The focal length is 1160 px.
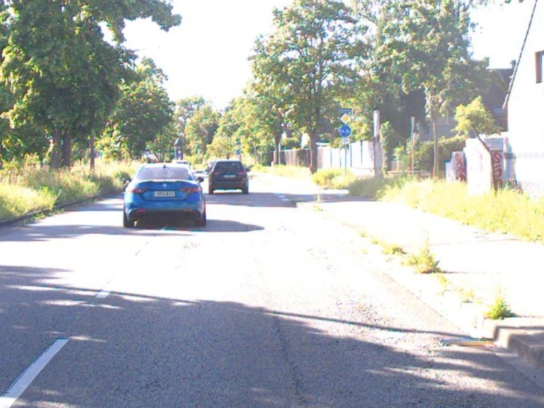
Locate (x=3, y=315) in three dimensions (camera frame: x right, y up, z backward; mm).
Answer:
(-2666, -1054, -11506)

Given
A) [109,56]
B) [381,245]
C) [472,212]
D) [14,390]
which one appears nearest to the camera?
[14,390]

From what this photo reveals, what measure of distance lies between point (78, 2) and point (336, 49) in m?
22.2

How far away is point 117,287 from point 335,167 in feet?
154

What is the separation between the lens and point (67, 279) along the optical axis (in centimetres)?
1492

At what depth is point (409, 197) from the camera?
3103cm

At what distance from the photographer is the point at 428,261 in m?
14.7

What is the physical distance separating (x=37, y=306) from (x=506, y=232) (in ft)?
32.7

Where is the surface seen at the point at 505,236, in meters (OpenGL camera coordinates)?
(3.82, -0.50, -18.99)

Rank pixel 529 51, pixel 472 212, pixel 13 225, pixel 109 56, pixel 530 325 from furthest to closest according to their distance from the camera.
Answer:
pixel 109 56
pixel 529 51
pixel 13 225
pixel 472 212
pixel 530 325

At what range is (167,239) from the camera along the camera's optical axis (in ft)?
72.6

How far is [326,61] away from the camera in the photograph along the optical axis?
224 ft

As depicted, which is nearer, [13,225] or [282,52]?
[13,225]

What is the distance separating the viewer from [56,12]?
154 feet

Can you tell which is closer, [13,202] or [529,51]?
[13,202]

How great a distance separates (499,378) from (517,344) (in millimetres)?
1386

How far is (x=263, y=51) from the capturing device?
2754 inches

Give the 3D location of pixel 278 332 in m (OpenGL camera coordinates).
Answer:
(0.06, -1.09, -10.38)

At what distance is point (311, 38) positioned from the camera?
69.9m

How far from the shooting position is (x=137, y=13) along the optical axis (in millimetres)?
50692

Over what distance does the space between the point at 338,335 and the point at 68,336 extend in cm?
237

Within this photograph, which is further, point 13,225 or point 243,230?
point 13,225

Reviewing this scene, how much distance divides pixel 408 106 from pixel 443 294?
212 feet
